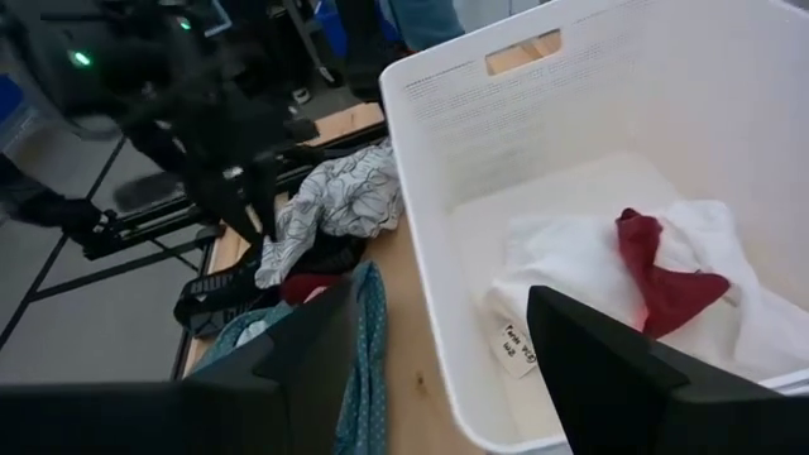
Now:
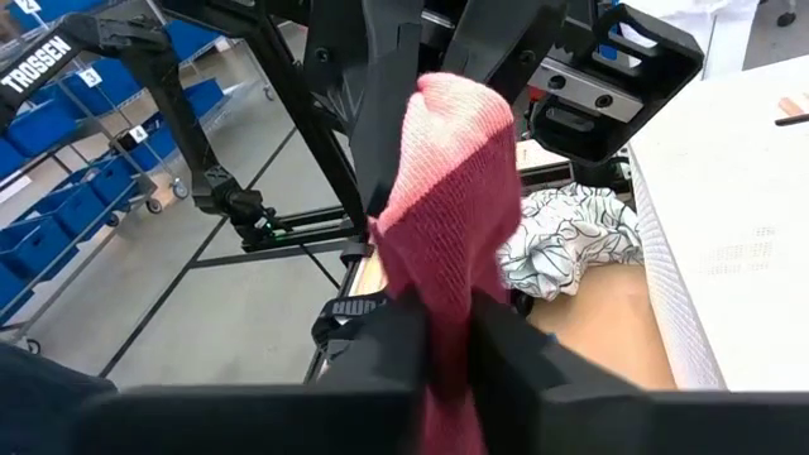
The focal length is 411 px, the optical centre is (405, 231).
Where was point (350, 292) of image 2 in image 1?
[209, 270]
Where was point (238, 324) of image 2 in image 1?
[108, 346]
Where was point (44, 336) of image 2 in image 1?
out of view
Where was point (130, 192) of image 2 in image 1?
out of view
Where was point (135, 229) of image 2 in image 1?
out of view
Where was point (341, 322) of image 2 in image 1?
[201, 299]
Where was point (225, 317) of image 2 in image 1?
[91, 344]
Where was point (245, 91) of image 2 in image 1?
hidden
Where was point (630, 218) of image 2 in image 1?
hidden
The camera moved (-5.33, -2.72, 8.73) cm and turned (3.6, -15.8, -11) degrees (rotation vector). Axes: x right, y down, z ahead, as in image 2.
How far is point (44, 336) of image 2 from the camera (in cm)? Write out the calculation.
Same point in image 1: out of view, so can't triangulate
Depth ~ 258.4 cm
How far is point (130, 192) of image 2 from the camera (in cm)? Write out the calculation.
Same point in image 1: out of view, so can't triangulate
Depth ~ 338.5 cm
